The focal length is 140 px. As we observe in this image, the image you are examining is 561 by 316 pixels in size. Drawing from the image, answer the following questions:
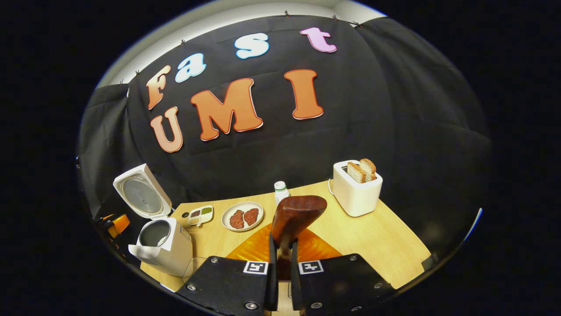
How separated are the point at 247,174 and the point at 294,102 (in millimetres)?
519

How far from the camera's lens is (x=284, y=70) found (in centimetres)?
59.2

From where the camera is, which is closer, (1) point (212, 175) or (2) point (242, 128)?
(2) point (242, 128)

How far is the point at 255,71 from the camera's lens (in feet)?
1.94

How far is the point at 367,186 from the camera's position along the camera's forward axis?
0.38 meters

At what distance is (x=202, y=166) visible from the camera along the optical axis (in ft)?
2.58

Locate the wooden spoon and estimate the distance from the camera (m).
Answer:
(294, 215), 0.076 m

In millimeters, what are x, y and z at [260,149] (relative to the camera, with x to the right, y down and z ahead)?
(-120, -67, 756)

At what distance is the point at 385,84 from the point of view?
578mm

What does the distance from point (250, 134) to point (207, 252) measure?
67.2 centimetres

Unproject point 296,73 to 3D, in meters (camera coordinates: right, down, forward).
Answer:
(0.071, -0.514, 0.600)

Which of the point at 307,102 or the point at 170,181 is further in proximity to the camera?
the point at 170,181

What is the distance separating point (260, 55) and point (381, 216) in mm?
1015

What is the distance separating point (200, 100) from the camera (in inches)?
24.81

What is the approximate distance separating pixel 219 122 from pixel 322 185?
2.218ft

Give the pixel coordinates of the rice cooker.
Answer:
[163,245]

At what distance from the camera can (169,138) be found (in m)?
0.71

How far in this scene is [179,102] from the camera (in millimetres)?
624

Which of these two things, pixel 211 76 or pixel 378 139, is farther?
pixel 378 139
